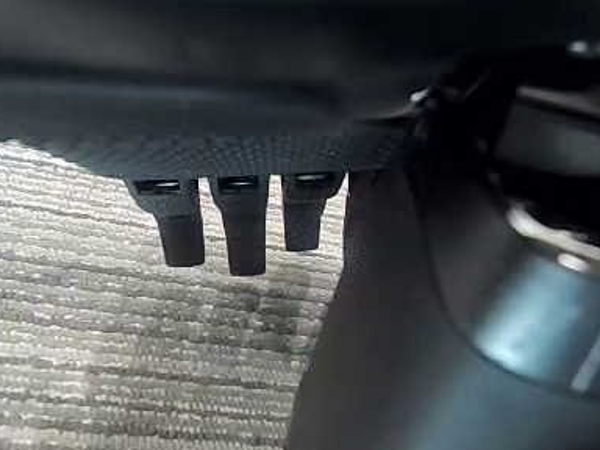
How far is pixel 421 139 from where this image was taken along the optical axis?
0.209ft

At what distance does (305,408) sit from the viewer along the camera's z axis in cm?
9.8

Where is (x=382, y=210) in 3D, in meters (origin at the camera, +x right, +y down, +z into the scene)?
(0.012, -0.002, 0.069)

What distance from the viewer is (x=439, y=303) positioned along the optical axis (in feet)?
0.177

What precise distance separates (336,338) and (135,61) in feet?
0.180

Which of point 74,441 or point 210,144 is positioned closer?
point 210,144

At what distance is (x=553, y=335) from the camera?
0.157 feet

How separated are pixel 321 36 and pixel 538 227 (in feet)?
0.095

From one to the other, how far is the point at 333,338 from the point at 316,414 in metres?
0.015

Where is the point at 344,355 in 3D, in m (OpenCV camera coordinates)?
(0.007, 0.021, 0.076)

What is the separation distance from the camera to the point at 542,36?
0.048 m

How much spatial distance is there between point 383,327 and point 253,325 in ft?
0.418

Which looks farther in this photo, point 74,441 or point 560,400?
point 74,441

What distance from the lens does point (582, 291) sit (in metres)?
0.047

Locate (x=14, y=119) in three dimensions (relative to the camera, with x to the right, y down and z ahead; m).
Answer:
(-0.034, -0.013, 0.056)

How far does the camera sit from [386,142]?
0.252ft

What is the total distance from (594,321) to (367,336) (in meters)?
0.029

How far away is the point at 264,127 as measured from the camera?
2.45 inches

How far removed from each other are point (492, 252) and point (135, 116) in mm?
43

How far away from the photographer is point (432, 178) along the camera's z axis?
59mm

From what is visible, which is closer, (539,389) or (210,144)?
(539,389)

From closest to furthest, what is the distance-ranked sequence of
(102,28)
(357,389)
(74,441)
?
1. (102,28)
2. (357,389)
3. (74,441)

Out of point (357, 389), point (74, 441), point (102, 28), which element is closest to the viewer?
point (102, 28)
